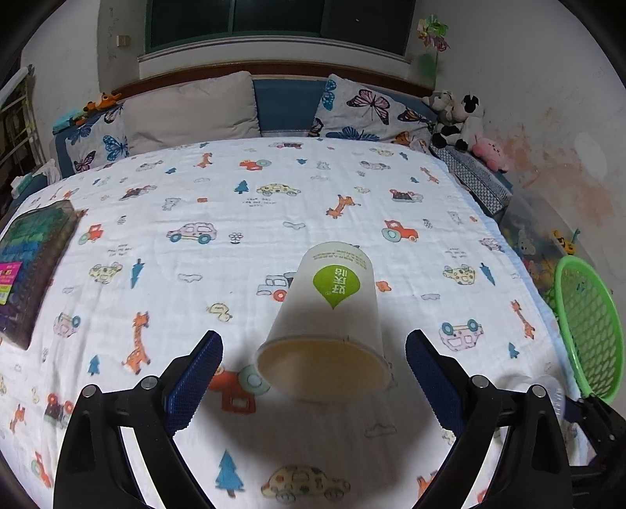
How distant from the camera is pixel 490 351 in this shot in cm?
16.4

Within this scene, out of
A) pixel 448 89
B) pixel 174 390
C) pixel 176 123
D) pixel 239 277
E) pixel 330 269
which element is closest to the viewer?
pixel 174 390

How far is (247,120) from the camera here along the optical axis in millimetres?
848

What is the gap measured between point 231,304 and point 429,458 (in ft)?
0.605

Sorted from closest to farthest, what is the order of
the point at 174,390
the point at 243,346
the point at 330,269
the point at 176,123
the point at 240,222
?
1. the point at 174,390
2. the point at 330,269
3. the point at 243,346
4. the point at 240,222
5. the point at 176,123

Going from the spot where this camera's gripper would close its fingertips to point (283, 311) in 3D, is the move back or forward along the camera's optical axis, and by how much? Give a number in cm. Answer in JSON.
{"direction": "back", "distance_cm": 1.9}

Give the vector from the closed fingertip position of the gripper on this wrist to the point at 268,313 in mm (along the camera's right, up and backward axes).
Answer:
(-31, 0, -42)

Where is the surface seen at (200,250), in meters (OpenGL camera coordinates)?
(-0.103, 0.015, -0.205)

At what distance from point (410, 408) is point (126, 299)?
0.785 ft

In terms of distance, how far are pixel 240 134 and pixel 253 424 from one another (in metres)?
0.987

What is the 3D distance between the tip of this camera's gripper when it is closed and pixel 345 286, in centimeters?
3.4

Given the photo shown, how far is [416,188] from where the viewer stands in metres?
0.326

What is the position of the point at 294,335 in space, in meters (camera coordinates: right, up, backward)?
(-0.007, -0.026, -0.090)

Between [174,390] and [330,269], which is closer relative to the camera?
[174,390]

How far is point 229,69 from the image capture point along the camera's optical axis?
92.1cm

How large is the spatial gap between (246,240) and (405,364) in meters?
0.172

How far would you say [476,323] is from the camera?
18.3 centimetres

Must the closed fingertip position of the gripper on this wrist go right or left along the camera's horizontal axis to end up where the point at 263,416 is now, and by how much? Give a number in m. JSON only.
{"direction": "left", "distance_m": 0.029}

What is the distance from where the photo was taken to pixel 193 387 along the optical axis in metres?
0.076

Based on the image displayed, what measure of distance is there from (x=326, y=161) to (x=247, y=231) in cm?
19.1

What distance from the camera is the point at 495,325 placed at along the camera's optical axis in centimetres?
18.3

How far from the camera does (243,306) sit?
17.4cm

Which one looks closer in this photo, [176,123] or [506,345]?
[506,345]

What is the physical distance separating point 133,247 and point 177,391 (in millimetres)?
202

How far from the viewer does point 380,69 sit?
1.326m

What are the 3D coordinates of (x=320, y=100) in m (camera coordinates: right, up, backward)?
(0.036, 0.750, -0.902)

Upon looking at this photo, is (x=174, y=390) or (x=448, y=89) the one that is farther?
(x=448, y=89)
